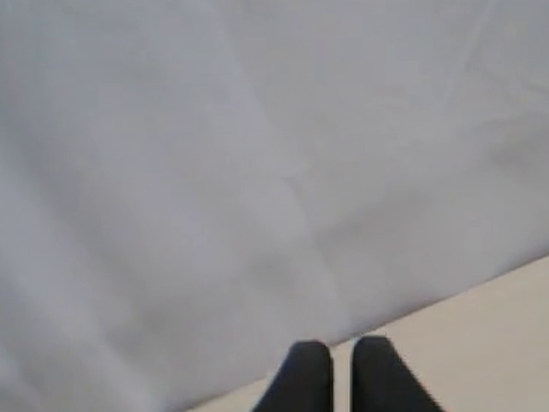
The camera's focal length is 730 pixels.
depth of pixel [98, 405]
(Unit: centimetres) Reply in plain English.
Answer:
The z-distance from the camera to pixel [98, 405] is 80.7 cm.
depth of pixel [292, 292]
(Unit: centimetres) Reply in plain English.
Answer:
The z-distance from the camera to pixel [292, 292] is 73.4 cm.
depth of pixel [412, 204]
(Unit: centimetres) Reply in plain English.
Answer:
The z-distance from the camera to pixel [412, 204] is 68.8 cm.
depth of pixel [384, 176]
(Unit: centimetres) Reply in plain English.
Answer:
The z-distance from the camera to pixel [384, 176] is 68.2 cm.
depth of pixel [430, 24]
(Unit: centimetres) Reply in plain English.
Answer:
The z-distance from the camera to pixel [430, 24] is 62.8 cm.
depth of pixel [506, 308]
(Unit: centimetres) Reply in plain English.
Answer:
The z-distance from the camera to pixel [506, 308] is 63.9 cm.
